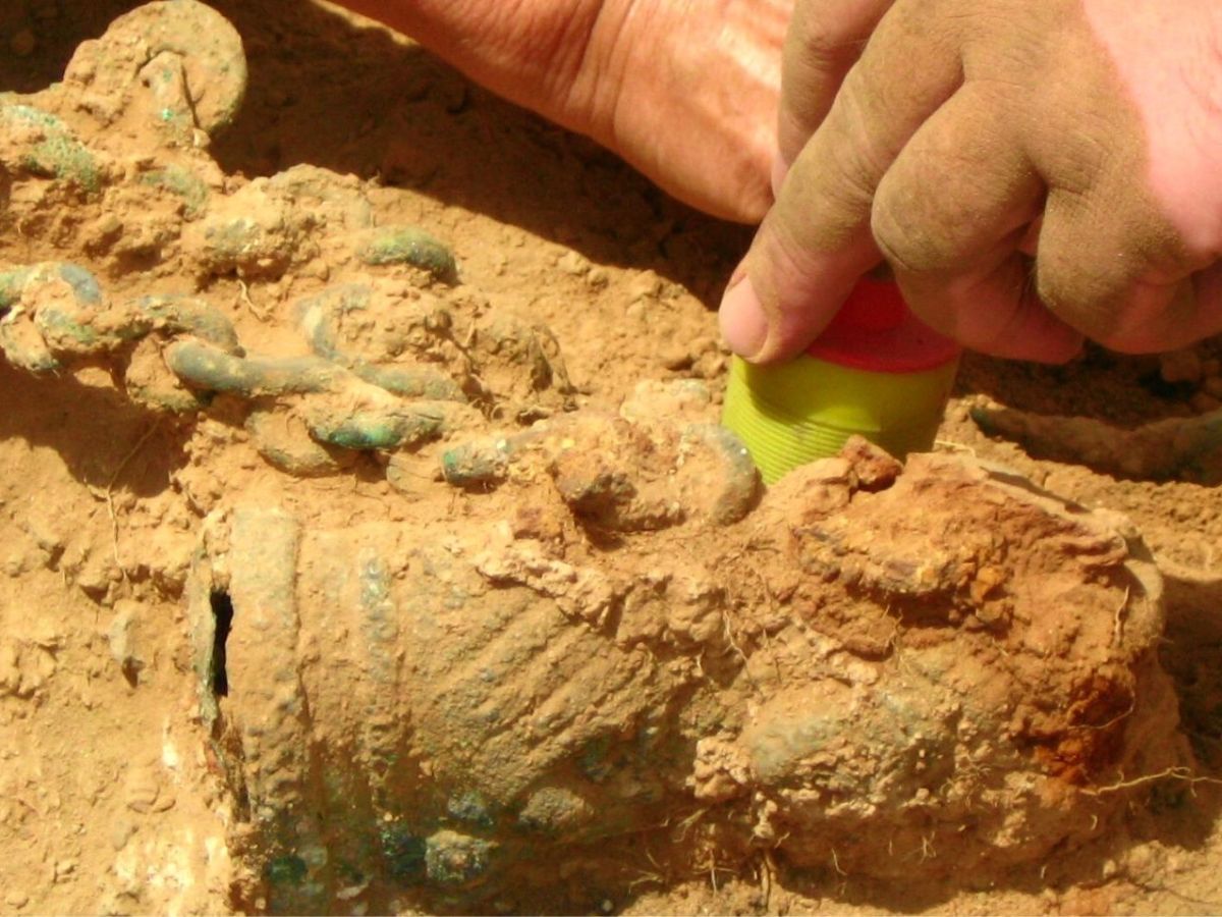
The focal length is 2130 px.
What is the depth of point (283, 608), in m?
0.29
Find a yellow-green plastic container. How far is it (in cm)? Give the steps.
Pixel: (847, 386)
Edges: (737, 433), (952, 342)
Size in pixels = √((952 − 737)² + (433 − 342)²) = 233 px
True size ≈ 3.4 cm
Distance from the camera = focal length × true size ÷ size in pixels = 2130 × 3.4 ÷ 233 = 31.1 cm
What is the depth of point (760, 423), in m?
0.33
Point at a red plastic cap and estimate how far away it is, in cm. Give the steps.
Pixel: (881, 334)
Edges: (829, 324), (960, 348)
Size in pixels = √((960 − 829)² + (348 − 324)²) = 133 px
True size ≈ 2.0 cm
Distance from the camera = focal length × true size ÷ size in pixels = 2130 × 2.0 ÷ 133 = 32.0 cm
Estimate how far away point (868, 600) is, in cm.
29.1
